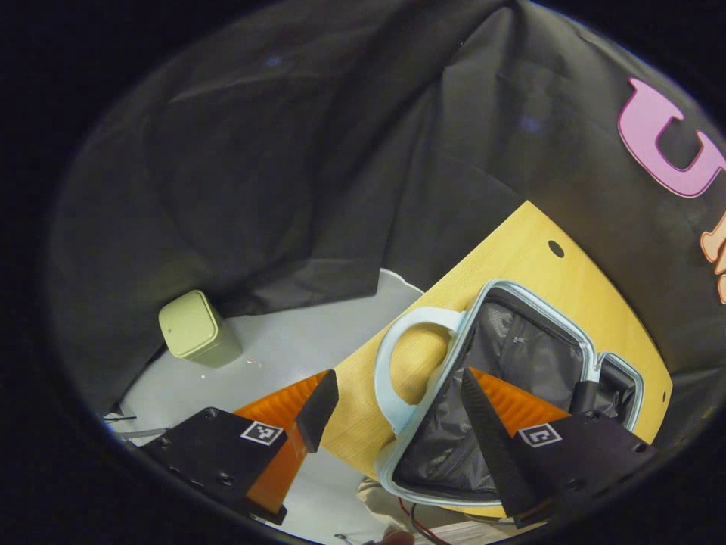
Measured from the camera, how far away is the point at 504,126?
464 millimetres

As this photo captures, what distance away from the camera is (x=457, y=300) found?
1.033ft

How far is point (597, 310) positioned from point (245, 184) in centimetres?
87.1

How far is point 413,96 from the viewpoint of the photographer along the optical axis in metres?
0.453

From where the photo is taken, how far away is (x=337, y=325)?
3.459 ft

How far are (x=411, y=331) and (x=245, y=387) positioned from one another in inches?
37.08

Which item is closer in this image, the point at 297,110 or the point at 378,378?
the point at 378,378

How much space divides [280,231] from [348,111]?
410 mm

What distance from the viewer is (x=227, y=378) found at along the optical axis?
2.792ft

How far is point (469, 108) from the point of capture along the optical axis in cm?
47.7

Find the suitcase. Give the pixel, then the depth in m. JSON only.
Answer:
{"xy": [525, 356], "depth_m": 0.238}

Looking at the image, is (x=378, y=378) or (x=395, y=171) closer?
(x=378, y=378)

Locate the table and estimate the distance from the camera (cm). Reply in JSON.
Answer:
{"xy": [516, 243], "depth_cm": 43.0}

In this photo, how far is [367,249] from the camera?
926mm

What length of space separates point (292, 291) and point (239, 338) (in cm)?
37.0

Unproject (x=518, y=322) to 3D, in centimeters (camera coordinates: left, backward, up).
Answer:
(-20.4, -26.7, -7.6)

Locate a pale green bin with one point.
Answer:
(197, 332)

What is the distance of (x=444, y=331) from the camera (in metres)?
0.271

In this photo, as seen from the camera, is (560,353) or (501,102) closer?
(560,353)

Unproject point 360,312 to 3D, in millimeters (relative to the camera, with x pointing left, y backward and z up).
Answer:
(15, -1096, -206)

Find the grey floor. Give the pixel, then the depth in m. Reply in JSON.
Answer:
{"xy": [297, 349], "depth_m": 0.977}
